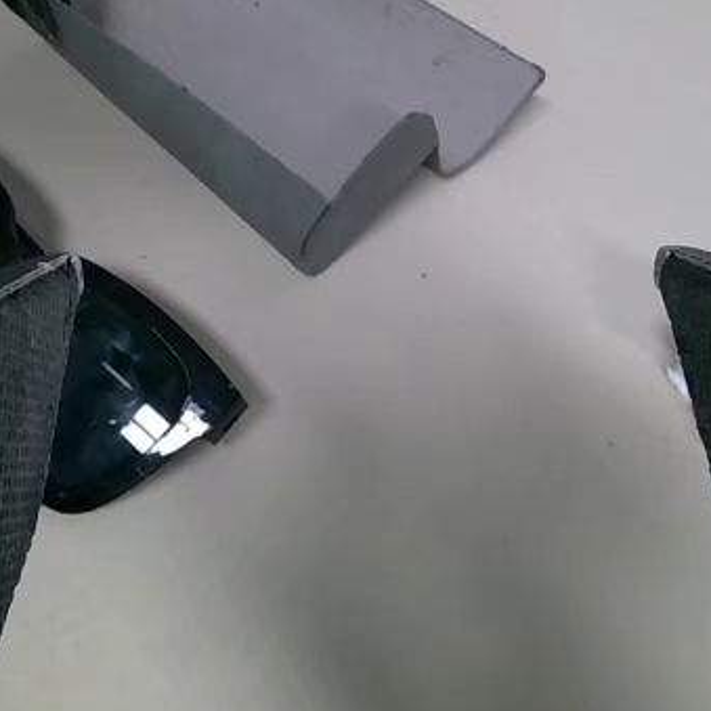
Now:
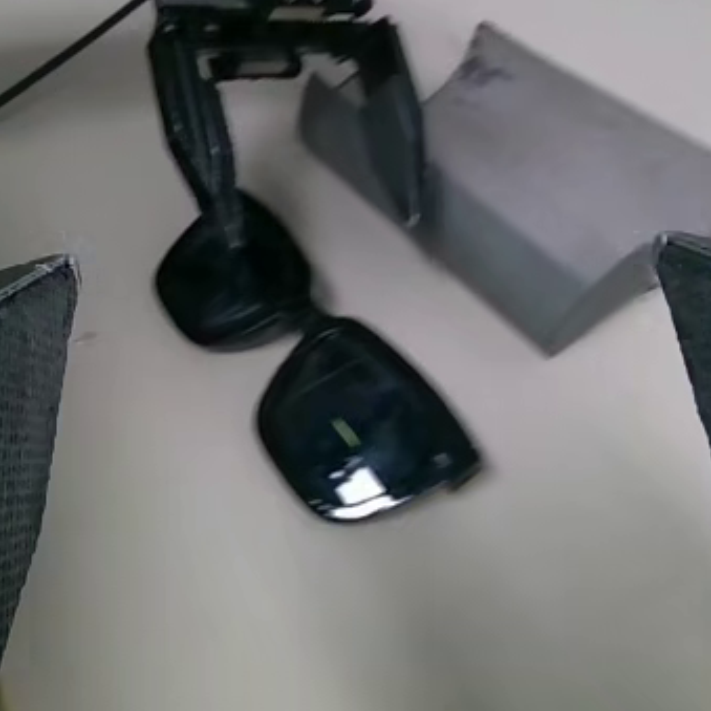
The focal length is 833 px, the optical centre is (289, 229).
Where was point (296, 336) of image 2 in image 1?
hidden
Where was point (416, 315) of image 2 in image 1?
[161, 231]
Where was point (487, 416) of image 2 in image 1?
[252, 338]
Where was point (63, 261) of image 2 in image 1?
on the gripper
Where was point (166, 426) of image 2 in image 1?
out of view
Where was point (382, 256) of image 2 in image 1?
[116, 165]
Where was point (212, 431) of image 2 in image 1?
out of view
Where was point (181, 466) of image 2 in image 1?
out of view
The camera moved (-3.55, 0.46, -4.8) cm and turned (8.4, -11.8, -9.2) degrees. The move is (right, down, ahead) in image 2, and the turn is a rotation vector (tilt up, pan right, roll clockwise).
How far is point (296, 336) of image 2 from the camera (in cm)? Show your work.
Match in image 1: hidden, so can't triangulate
Depth ≈ 28.8 cm
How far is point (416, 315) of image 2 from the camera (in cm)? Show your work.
Match in image 1: (161, 231)
Lens distortion: small
Corrected for the turn = (161, 231) rotated by (-8.4, 11.8, 9.2) degrees = (324, 346)
Disparity in x = 324 - 416 = -92 px
Pixels from centre = 324 - 289 = 35 px
Depth = (focal length · move right - pixels from centre · move ahead) / disparity = (833 · (-3.55) - 35 · (-4.8)) / (-92) = (-2957.15 - (-168)) / (-92) = -2789.15 / (-92) = 30.3 cm
